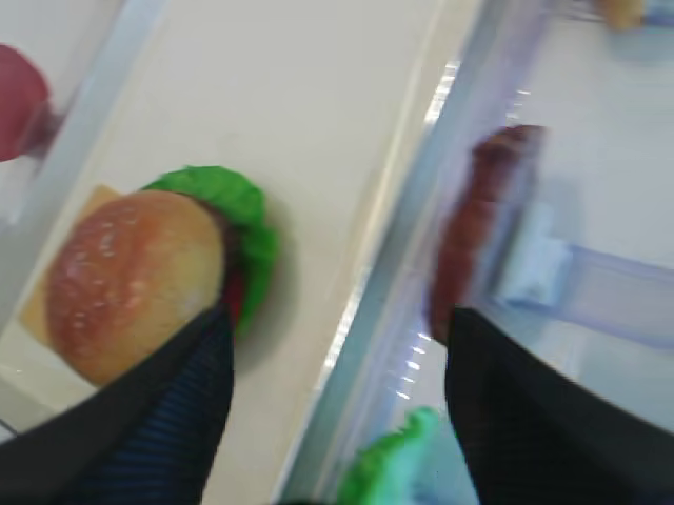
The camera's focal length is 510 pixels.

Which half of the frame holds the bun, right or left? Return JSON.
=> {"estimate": "left"}
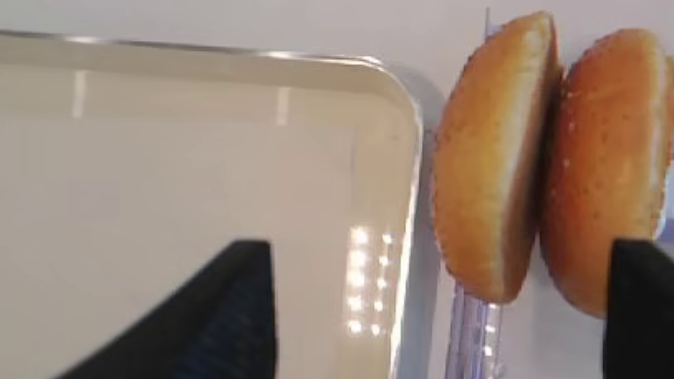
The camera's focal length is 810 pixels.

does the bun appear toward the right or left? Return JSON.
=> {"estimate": "right"}
